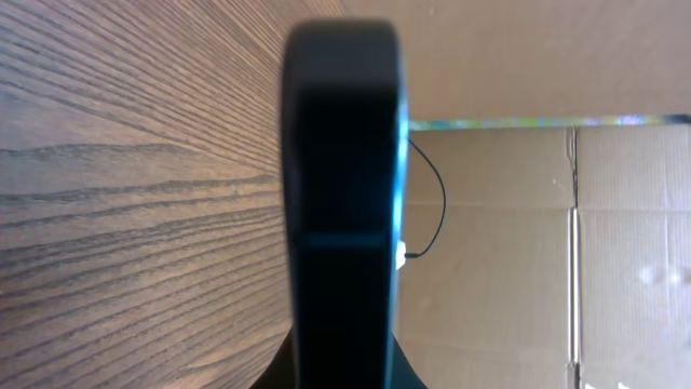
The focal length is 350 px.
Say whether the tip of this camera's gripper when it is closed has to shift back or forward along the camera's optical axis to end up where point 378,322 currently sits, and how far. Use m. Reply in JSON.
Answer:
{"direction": "back", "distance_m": 0.040}

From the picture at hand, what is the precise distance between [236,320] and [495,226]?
853 millimetres

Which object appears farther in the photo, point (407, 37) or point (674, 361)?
point (674, 361)

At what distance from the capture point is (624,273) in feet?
2.808

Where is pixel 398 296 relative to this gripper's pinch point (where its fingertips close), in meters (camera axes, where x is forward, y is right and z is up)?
(0.904, 0.151, -0.255)

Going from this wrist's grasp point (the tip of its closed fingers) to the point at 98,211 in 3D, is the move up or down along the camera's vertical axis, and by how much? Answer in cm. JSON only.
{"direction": "up", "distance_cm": 2.7}

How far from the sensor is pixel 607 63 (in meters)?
0.606

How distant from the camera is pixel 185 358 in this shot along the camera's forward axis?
0.192m

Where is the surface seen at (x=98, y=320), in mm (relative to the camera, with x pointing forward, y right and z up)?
(144, -103, -52)

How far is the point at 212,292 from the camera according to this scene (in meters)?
0.213

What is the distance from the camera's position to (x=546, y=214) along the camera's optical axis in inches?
35.97

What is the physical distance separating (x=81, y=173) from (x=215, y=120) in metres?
0.090

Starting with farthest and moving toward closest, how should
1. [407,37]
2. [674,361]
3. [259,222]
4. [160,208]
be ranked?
[674,361], [407,37], [259,222], [160,208]

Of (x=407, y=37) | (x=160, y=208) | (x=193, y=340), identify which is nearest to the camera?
(x=160, y=208)

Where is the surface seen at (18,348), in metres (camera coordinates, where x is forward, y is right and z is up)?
(0.118, -0.111, -0.052)

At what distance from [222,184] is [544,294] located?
93.6 centimetres

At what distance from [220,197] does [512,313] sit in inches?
36.17

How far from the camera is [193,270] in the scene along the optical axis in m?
0.198

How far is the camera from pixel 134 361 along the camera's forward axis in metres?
0.161

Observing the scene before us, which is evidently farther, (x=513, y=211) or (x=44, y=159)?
(x=513, y=211)

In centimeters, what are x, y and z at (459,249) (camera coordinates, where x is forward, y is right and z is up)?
(96.7, 31.2, -14.8)

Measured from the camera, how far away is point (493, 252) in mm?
941

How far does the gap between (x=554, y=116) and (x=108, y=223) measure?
3.256 ft

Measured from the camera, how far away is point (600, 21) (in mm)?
492

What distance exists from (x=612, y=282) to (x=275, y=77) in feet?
3.185

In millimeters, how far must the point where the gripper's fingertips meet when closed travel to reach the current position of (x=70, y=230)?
113

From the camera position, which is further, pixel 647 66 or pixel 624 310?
pixel 624 310
